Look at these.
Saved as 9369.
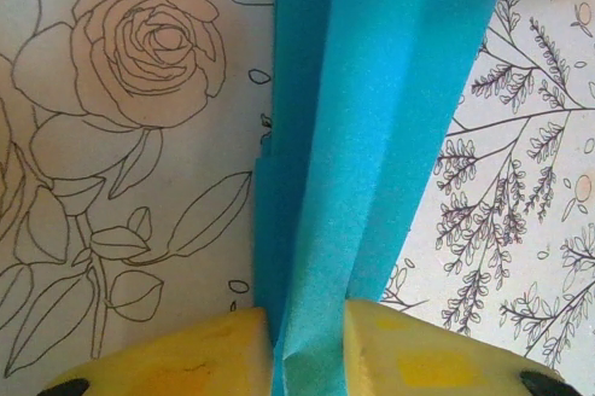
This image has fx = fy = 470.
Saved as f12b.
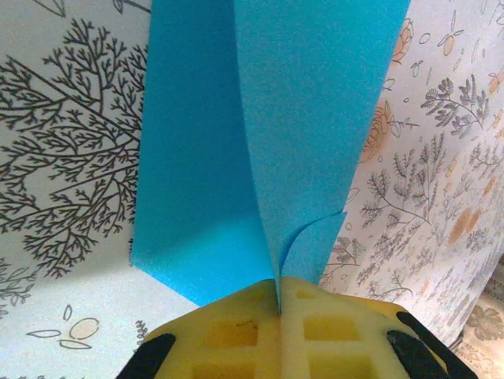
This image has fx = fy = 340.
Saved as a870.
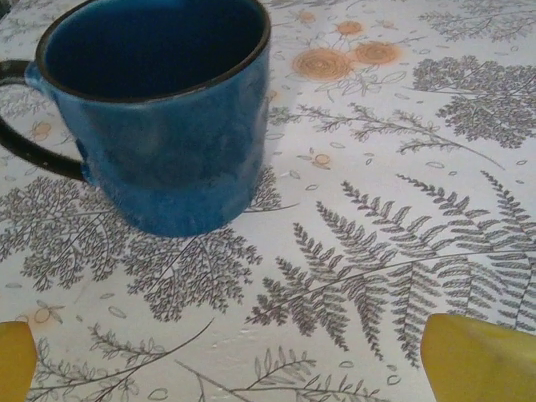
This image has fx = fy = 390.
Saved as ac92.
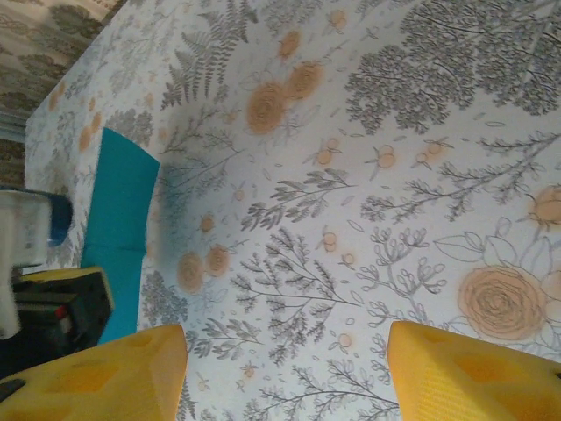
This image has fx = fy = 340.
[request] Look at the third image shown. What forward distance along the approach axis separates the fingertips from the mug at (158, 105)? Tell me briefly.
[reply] Approximately 5.2 centimetres.
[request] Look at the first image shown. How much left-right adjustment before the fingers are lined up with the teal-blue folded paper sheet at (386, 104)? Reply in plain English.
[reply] For the teal-blue folded paper sheet at (386, 104): 1.7 centimetres to the right.
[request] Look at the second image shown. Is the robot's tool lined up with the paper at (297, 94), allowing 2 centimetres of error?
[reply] no
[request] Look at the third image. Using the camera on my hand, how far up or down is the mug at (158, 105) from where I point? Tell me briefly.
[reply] Estimate: 4.4 centimetres up.
